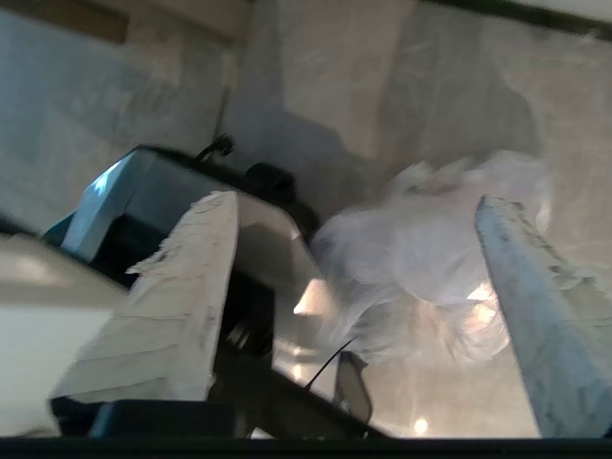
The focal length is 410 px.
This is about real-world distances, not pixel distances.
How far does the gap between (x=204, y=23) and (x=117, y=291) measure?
1.497 feet

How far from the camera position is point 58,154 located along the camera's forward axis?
0.973 meters

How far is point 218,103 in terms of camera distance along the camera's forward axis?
79.3 cm

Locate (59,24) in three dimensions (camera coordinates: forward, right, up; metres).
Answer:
(0.817, -0.481, 0.400)

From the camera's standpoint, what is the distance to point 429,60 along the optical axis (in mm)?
639

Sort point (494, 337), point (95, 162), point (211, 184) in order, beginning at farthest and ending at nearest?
point (95, 162) > point (494, 337) > point (211, 184)

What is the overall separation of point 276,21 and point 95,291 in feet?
1.869

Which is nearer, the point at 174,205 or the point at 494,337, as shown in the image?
the point at 174,205

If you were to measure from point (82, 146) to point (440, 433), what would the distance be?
95.3cm

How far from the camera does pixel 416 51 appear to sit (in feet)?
2.114

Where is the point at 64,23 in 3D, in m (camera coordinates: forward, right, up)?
(0.817, -0.471, 0.403)

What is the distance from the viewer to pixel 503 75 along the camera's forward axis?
60.2 cm

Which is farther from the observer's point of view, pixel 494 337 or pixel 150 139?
pixel 150 139

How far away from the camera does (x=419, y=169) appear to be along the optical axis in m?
0.644

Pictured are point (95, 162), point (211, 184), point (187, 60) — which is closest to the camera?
point (211, 184)

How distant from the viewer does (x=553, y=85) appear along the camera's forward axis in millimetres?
579

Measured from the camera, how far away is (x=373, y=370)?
0.754 meters

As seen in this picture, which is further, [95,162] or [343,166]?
[95,162]

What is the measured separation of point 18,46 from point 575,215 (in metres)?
1.195

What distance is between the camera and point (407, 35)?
2.118 ft

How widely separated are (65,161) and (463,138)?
86.7 cm

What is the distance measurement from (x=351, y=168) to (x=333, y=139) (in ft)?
0.197

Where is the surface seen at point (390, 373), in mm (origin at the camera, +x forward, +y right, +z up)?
(742, 154, -262)
